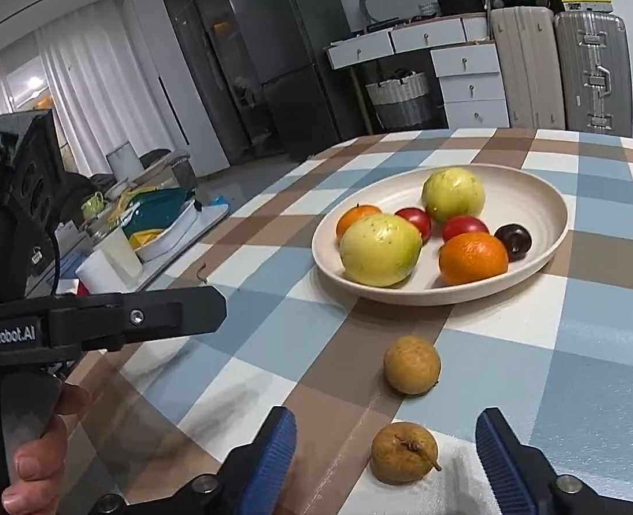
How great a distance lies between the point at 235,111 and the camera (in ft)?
9.182

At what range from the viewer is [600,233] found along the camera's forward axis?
208 mm

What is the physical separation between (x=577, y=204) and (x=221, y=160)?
330.2cm

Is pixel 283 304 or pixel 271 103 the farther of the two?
pixel 271 103

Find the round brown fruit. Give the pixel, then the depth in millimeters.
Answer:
[412, 364], 151 millimeters

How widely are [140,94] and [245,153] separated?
145.0 centimetres

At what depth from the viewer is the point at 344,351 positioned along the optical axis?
0.677 feet

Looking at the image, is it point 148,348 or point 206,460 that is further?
point 148,348

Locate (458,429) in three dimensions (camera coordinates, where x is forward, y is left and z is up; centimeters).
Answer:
(13.7, -6.3, -7.6)

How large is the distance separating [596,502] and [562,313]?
0.475ft

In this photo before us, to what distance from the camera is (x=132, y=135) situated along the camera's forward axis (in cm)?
311.5

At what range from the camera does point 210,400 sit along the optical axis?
214 mm

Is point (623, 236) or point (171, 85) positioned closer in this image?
point (623, 236)

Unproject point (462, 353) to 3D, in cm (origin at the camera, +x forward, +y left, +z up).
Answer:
(17.1, -7.7, -5.0)

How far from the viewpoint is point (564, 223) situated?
0.641 feet

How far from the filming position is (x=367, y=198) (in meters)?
0.334

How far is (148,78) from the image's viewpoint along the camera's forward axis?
3.021 meters

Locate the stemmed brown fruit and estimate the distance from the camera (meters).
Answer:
[403, 452], 0.117 meters

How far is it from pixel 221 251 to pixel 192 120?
316.6 cm

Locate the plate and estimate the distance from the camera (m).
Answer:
[555, 204], 0.222 m
